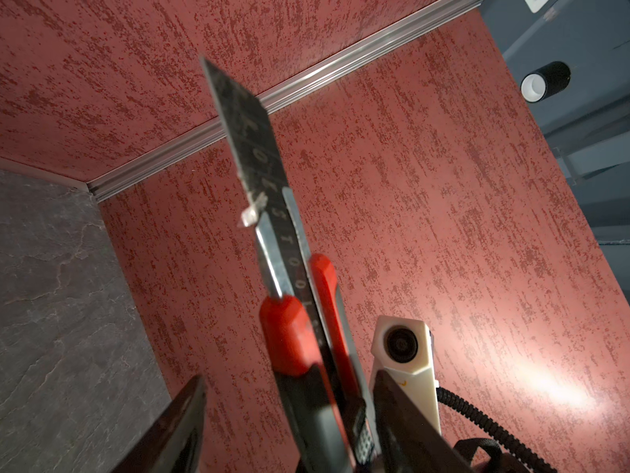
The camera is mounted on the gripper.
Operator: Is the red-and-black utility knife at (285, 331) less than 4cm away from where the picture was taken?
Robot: nope
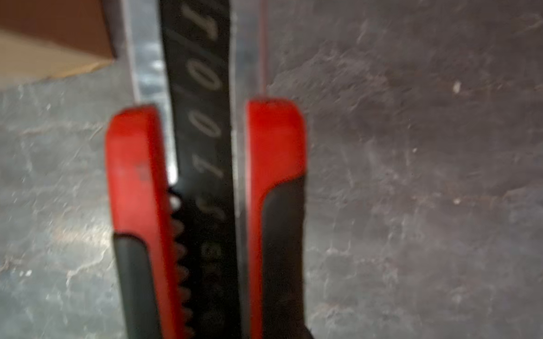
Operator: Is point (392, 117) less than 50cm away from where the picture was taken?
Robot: yep
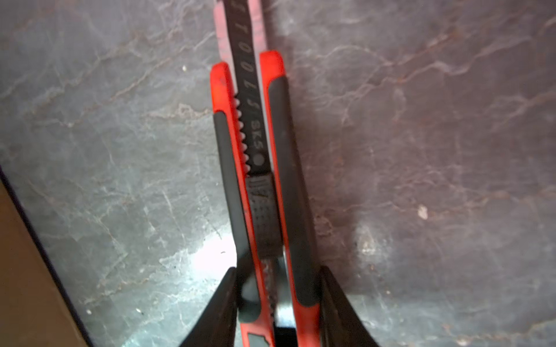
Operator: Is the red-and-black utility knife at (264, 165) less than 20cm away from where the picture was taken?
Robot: yep
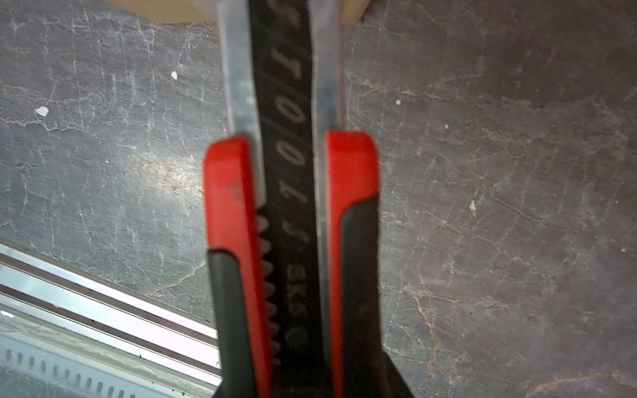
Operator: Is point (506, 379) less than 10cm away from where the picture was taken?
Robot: nope
